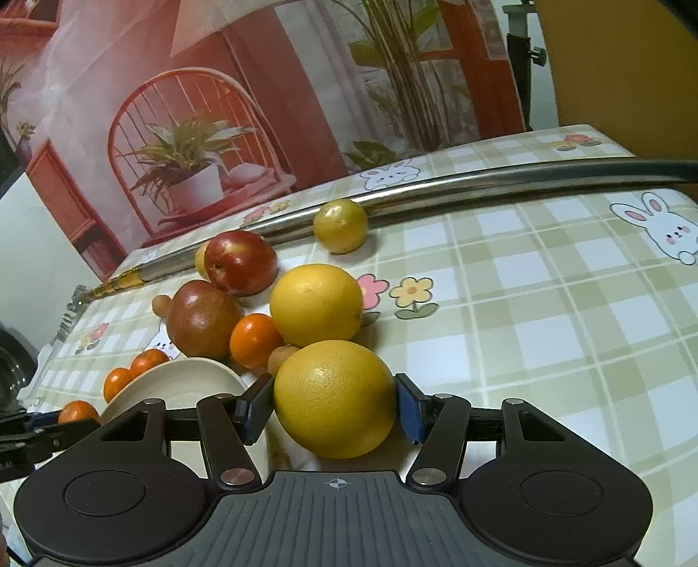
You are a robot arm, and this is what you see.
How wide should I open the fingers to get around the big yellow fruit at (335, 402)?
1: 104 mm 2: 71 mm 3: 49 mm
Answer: 3
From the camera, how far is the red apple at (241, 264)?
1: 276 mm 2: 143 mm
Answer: 1
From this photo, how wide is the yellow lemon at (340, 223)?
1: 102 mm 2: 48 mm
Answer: 2
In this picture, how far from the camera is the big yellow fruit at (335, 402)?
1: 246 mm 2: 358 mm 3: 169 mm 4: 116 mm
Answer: 4
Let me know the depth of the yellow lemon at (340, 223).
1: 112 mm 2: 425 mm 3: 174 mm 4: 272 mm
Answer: 4
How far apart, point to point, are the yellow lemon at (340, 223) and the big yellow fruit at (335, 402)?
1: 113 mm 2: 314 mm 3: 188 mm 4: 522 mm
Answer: 3
